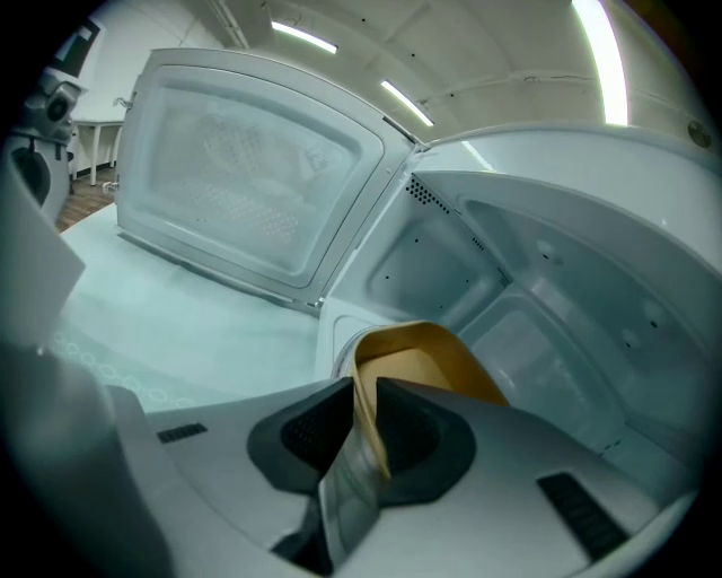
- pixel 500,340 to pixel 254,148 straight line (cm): 42.8
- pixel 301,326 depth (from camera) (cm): 22.5
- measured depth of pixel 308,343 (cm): 21.1
